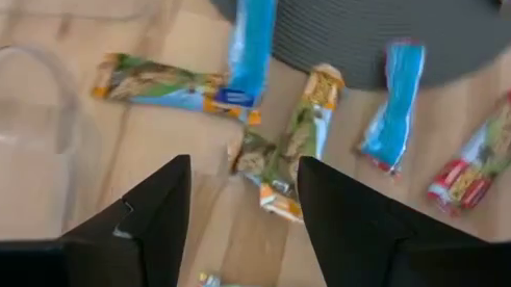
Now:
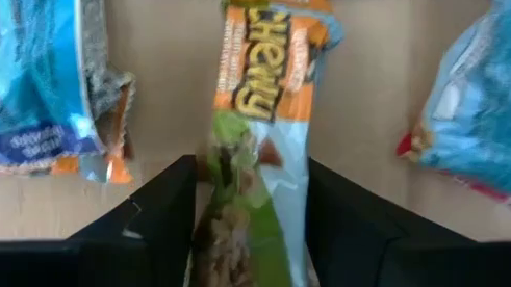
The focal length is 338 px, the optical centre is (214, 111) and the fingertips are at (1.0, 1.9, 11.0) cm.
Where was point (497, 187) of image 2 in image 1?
[385, 162]
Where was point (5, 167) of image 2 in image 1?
[216, 103]
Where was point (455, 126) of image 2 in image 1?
[374, 135]
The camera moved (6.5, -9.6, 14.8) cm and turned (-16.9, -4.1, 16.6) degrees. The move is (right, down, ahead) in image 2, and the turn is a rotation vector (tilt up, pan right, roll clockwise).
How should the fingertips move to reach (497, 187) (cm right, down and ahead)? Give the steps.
Match in image 1: (385, 162)
Lens distortion: small
Without the rotation = (385, 162) rotated by (16.9, 4.1, -16.6) degrees = (414, 5)
Parallax in y = 5 - 187 = -182 px
Pixels from centre = 5 - 111 = -106 px
Depth = (focal length * move down - pixels from centre * move ahead) / parallax = (338 * (-9.6) - (-106) * 14.8) / (-182) = (-3244.8 - (-1568.8)) / (-182) = -1676 / (-182) = 9.2 cm
Right of the camera = (x - centre x) * depth / focal length = (497 - 214) * 9.2 / 338 = 7.7 cm
Down from the camera = (y - centre y) * depth / focal length = (187 - 111) * 9.2 / 338 = 2.1 cm
From the fingertips = (right, down, depth) - fingertips = (7.7, 2.1, 9.2) - (1.0, 1.9, 11.0) = (6.7, 0.2, -1.8) cm
Between the fingers? no
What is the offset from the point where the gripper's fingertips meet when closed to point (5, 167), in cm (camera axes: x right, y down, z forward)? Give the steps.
Match in image 1: (216, 103)
Lens distortion: small
Without the rotation = (216, 103) rotated by (16.9, 4.1, -16.6) degrees = (223, -3)
Parallax in x = 223 - 5 = 218 px
Pixels from centre = 223 - 214 = 9 px
Depth = (focal length * move right - pixels from centre * move ahead) / parallax = (338 * 6.5 - 9 * 14.8) / 218 = (2197 - 133.2) / 218 = 2063.8 / 218 = 9.5 cm
Right of the camera = (x - centre x) * depth / focal length = (5 - 214) * 9.5 / 338 = -5.9 cm
Down from the camera = (y - centre y) * depth / focal length = (167 - 111) * 9.5 / 338 = 1.6 cm
From the fingertips = (right, down, depth) - fingertips = (-5.9, 1.6, 9.5) - (1.0, 1.9, 11.0) = (-6.9, -0.3, -1.5) cm
Between the fingers? no
